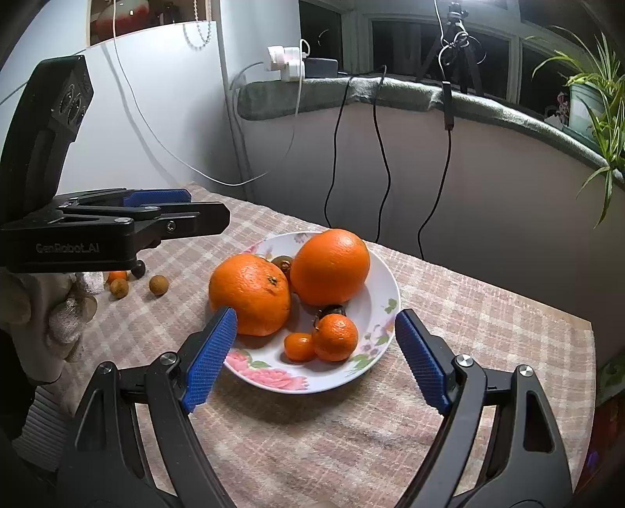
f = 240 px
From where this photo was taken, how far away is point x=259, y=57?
48.3 cm
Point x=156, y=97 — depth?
33.9 cm
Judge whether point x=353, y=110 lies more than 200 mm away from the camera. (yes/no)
yes
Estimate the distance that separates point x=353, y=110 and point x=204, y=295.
34.7 cm
